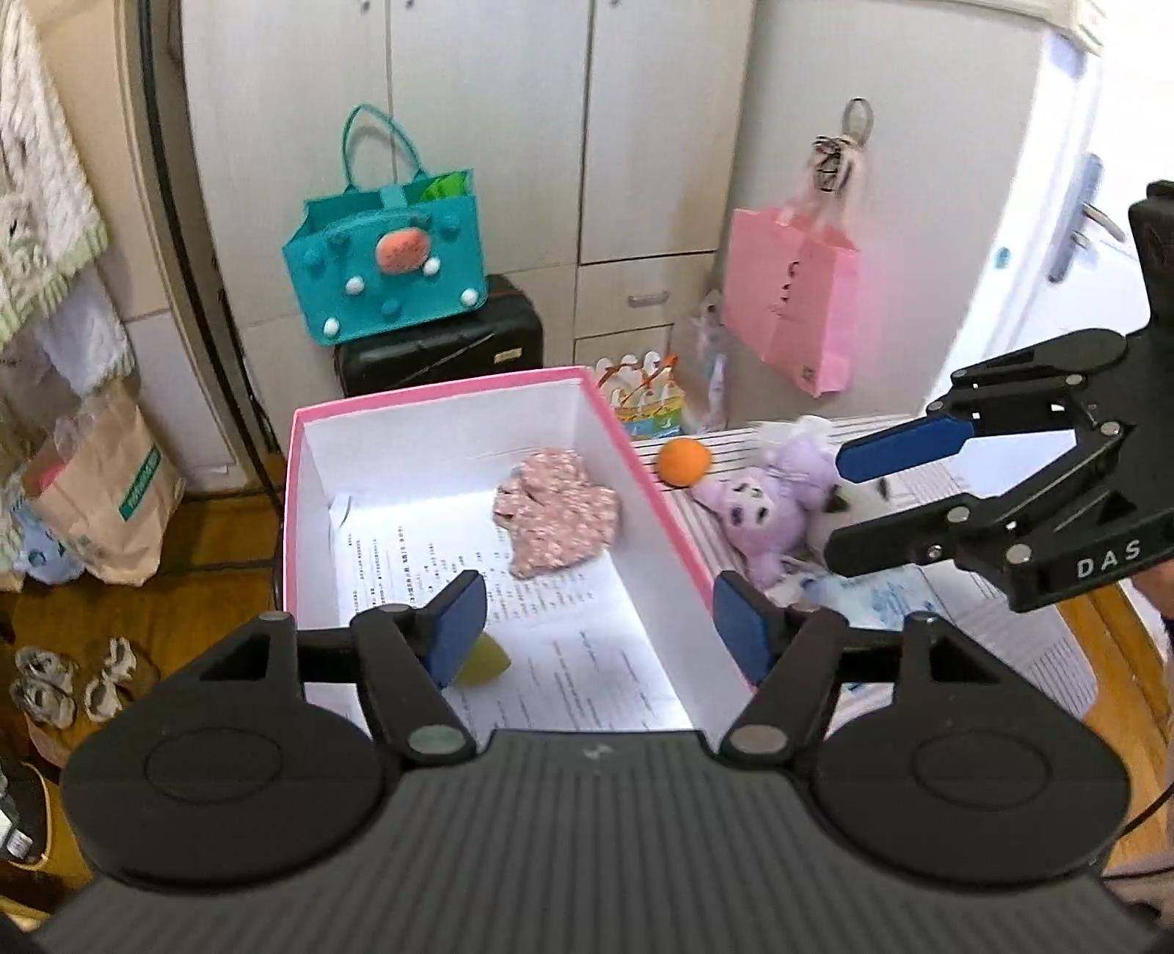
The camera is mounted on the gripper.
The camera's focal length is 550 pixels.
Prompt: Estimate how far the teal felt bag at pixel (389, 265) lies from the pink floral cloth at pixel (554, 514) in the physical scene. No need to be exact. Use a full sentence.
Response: As the crow flies, the pink floral cloth at pixel (554, 514) to the teal felt bag at pixel (389, 265) is 546 mm.

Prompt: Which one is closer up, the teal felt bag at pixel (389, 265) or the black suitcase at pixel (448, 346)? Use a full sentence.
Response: Between the teal felt bag at pixel (389, 265) and the black suitcase at pixel (448, 346), the lens is nearest to the teal felt bag.

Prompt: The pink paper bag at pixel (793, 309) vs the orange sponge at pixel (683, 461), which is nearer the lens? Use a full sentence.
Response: Of the pink paper bag at pixel (793, 309) and the orange sponge at pixel (683, 461), nearest the camera position is the orange sponge.

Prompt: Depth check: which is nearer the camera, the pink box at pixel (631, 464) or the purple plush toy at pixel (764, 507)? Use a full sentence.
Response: Between the purple plush toy at pixel (764, 507) and the pink box at pixel (631, 464), the nearer to the camera turns out to be the pink box.

